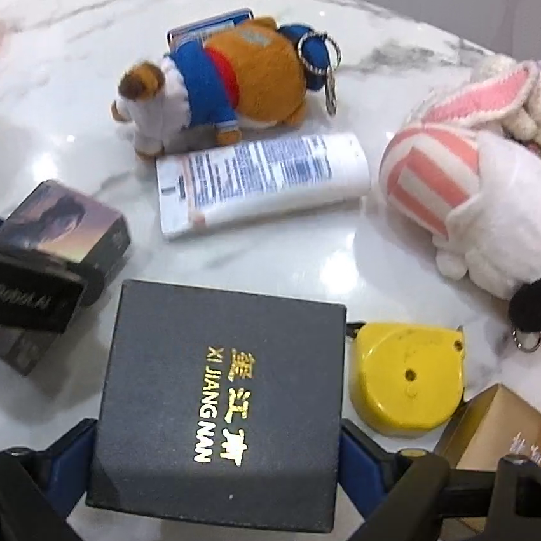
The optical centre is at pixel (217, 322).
Question: Relative to the camera, where is the white tube? Axes are x forward, y left, z up; units are cm.
Answer: (24.4, 0.6, 6.5)

